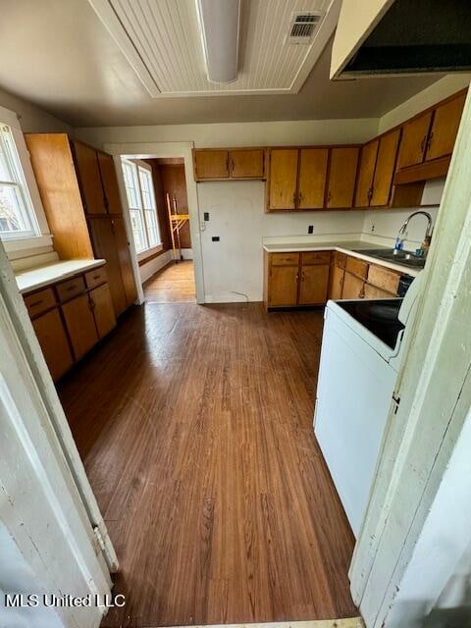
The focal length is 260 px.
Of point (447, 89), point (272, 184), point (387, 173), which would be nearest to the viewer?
point (447, 89)

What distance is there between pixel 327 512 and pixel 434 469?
0.95 meters

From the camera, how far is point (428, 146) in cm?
228

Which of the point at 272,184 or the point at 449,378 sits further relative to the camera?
the point at 272,184

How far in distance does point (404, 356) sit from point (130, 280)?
13.2 feet

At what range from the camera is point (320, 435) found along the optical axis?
1.56m

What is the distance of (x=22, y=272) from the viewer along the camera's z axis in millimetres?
2455

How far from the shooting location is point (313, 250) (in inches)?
136

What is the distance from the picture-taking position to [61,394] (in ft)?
7.09

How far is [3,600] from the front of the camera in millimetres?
661

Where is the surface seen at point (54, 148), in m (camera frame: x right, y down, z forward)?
(-1.85, -1.69, 2.62)

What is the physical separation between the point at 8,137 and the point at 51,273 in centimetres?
146

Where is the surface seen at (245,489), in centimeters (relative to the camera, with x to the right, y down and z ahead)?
(5, 93, 137)

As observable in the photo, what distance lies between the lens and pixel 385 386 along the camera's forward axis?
2.92 ft

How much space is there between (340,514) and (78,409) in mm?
1899

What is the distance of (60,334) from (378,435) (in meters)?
2.43

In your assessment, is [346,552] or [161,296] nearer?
[346,552]

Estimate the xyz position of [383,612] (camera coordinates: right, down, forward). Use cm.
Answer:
(44, 89, 77)

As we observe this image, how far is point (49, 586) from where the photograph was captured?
0.68 metres

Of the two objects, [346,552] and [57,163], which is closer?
[346,552]

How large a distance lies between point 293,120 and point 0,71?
308cm

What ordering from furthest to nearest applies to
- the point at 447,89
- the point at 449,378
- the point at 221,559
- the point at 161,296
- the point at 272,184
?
1. the point at 161,296
2. the point at 272,184
3. the point at 447,89
4. the point at 221,559
5. the point at 449,378

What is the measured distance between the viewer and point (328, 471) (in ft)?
4.75
